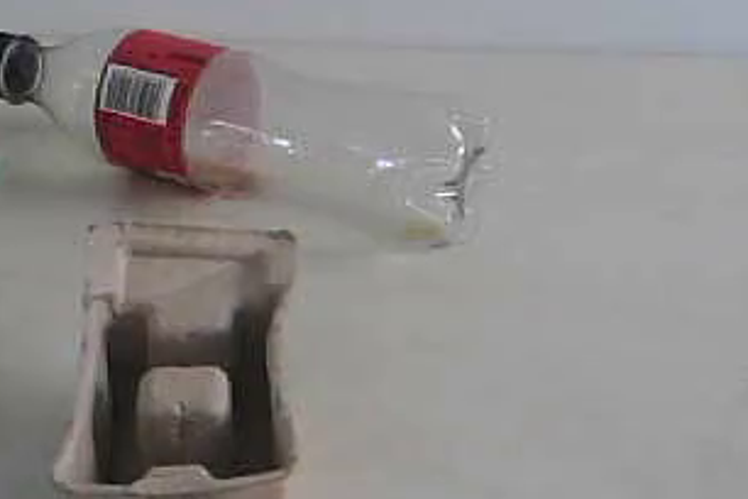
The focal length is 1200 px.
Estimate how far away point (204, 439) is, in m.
0.352
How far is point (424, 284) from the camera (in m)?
0.477
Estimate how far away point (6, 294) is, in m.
0.467
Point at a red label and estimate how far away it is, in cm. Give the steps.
Position in the image: (152, 74)
Endpoints: (131, 166), (171, 35)
Span in the image = √((171 − 131)² + (166 − 35)²) = 137 px
True span ≈ 5.9 cm
Depth = focal length × true span ÷ span in the image = 1200 × 5.9 ÷ 137 = 51.7 cm
